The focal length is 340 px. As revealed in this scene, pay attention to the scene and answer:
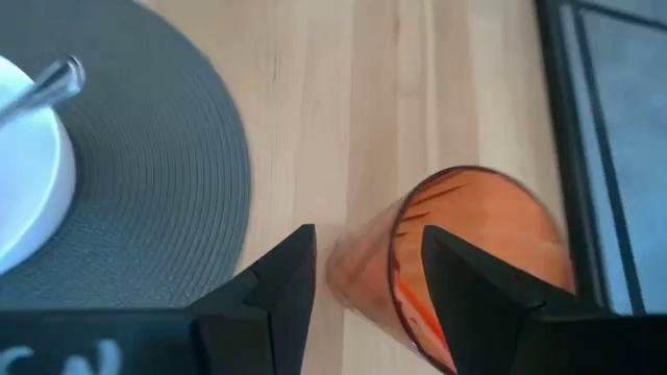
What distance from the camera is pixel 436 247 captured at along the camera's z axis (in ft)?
0.298

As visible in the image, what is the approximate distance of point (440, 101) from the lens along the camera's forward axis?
422 millimetres

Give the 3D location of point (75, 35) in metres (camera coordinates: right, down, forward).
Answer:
(-0.243, -0.141, 0.317)

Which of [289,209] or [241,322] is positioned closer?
[241,322]

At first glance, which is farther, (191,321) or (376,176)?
(376,176)

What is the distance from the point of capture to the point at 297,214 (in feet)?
1.080

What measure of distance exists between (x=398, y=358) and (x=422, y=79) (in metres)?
0.321

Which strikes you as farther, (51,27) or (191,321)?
(51,27)

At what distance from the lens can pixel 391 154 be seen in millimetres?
379

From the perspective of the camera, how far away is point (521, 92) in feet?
1.525

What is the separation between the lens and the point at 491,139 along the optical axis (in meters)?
0.427

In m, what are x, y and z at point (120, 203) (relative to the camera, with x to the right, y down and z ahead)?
(-0.181, 0.016, 0.287)

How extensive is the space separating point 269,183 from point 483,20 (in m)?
0.404

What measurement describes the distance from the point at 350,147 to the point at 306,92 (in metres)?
0.079

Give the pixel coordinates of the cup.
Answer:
(490, 224)

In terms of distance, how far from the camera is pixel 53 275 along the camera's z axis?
0.259 metres

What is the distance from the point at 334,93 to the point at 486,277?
339mm

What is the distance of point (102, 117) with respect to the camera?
0.994 ft
